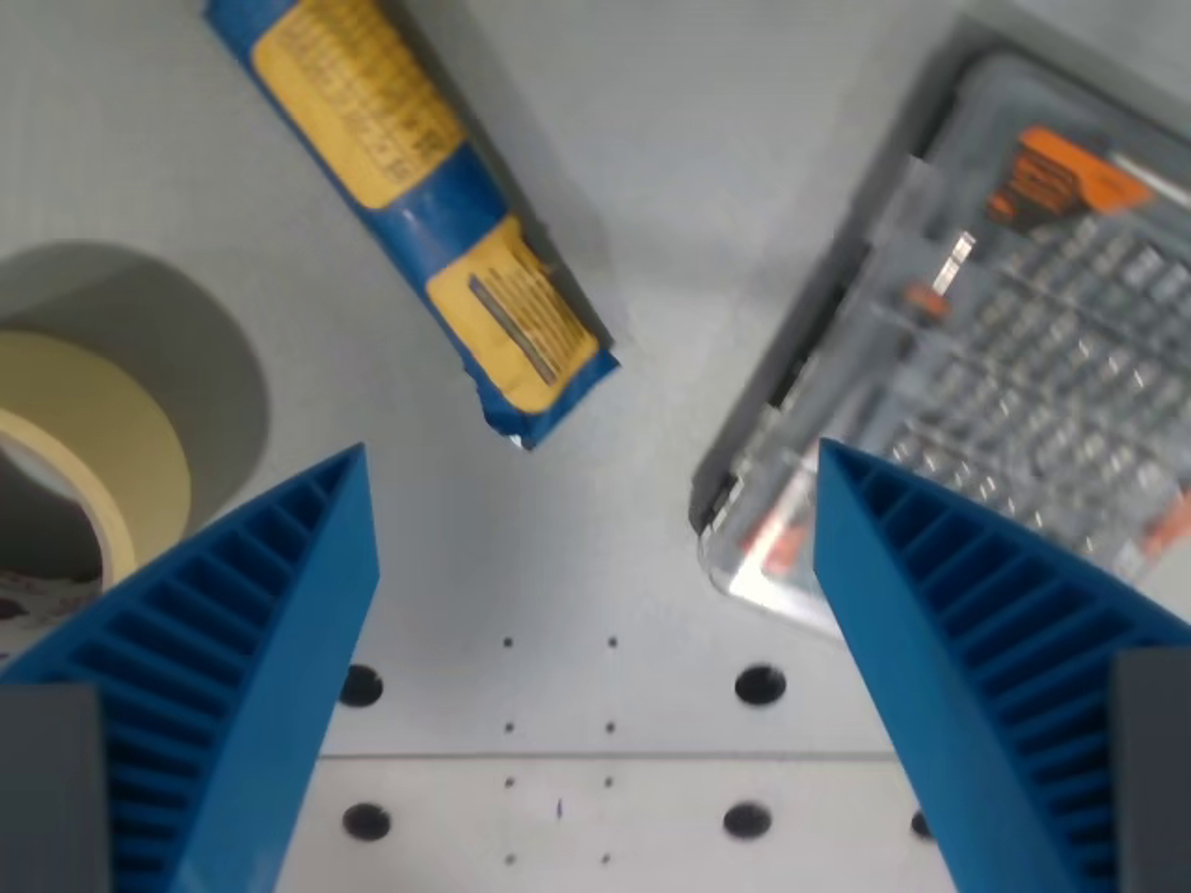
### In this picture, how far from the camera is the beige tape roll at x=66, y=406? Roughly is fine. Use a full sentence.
Judging by eye, the beige tape roll at x=66, y=406 is 309 mm from the camera.

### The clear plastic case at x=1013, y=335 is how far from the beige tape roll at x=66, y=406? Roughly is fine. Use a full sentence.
The 3D distance between the beige tape roll at x=66, y=406 and the clear plastic case at x=1013, y=335 comes to 264 mm.

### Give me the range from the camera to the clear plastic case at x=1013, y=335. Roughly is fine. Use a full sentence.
In camera coordinates, the clear plastic case at x=1013, y=335 has a depth of 323 mm.

